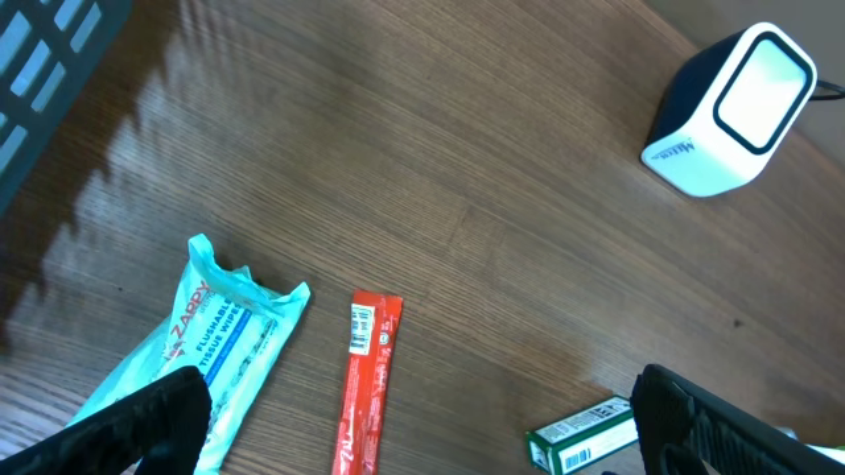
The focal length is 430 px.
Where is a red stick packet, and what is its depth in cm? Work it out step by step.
Location: (376, 309)
Edge pixels: (345, 382), (386, 387)
Apparent span = sqrt((386 - 345)**2 + (387 - 382)**2) = 41 px
Physical span ~ 2.8 cm
Distance from the camera = focal length * physical span / apparent span = 430 * 2.8 / 41 = 29.4 cm
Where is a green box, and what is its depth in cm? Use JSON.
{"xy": [588, 436], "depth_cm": 31.5}
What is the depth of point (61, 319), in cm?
24.3
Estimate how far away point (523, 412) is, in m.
0.335
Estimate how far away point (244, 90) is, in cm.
29.0
